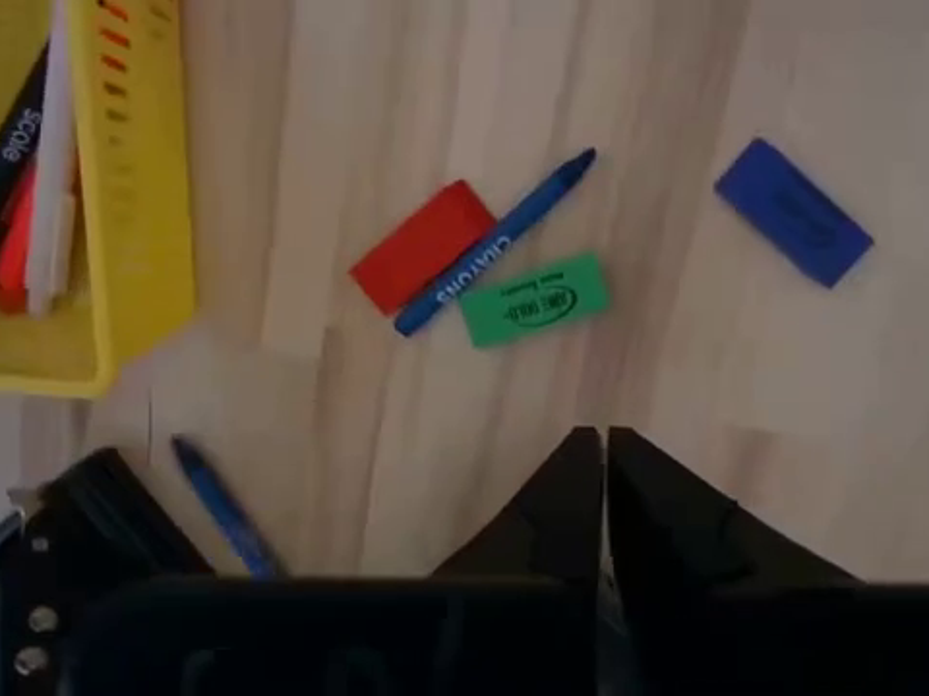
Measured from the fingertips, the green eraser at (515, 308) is 10.9 cm away.
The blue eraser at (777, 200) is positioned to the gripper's right.
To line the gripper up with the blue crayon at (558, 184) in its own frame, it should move 1.0 cm to the left and 3.8 cm up.
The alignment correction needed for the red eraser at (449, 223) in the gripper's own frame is 4.5 cm to the left and 2.5 cm up.
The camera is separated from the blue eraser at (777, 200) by 19.8 cm.
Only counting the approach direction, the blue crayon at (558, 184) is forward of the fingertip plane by 11.2 cm.
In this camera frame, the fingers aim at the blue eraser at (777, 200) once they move up.
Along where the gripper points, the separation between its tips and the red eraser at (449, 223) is 11.2 cm.
